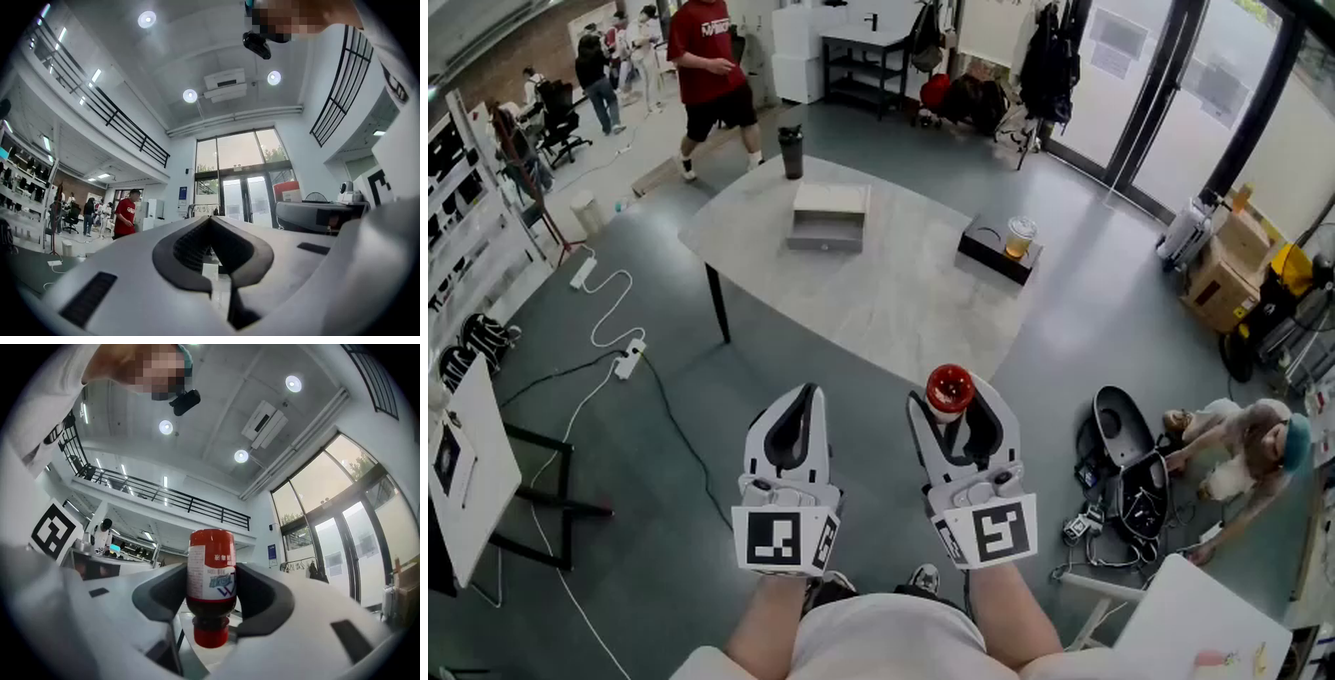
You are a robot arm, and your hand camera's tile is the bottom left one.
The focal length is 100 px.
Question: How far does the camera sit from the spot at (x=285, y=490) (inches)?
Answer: approximately 128.1 in

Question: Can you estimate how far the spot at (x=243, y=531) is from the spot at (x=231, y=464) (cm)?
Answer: approximately 328.9 cm

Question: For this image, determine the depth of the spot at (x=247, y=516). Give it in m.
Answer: approximately 4.347 m

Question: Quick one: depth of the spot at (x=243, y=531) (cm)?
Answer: approximately 356.1 cm

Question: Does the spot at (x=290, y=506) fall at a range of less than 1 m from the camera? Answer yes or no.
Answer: no

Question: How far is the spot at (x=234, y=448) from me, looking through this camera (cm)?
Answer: approximately 389.9 cm

